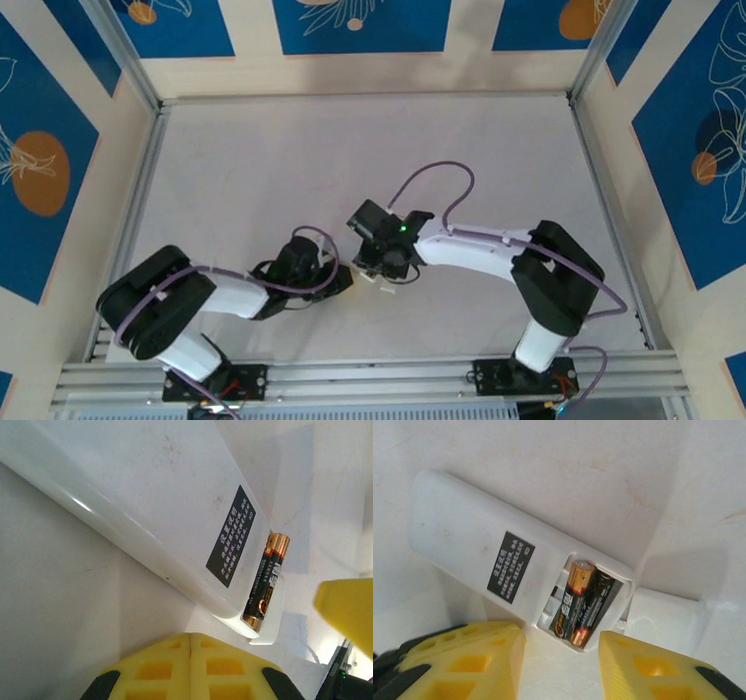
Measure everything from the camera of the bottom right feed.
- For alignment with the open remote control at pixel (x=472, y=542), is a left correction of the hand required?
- yes
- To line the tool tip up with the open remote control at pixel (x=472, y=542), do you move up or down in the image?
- up
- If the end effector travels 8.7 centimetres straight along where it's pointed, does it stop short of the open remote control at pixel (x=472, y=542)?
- no
